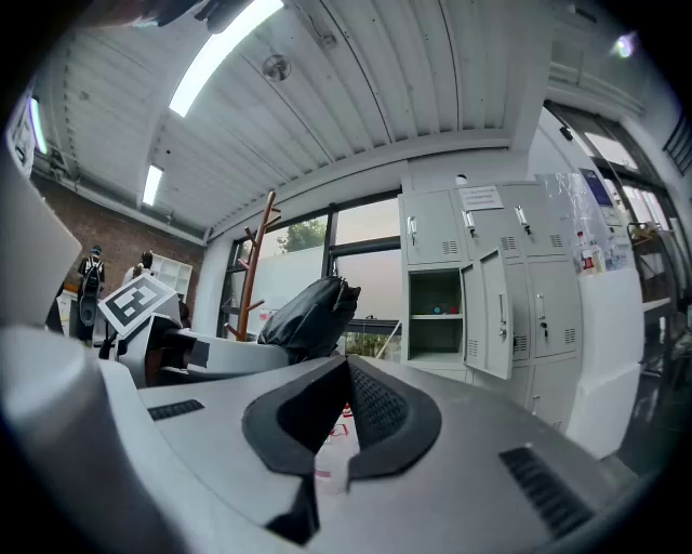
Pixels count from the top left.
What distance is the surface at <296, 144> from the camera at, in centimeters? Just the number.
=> 152
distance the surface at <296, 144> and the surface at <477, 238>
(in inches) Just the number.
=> 78
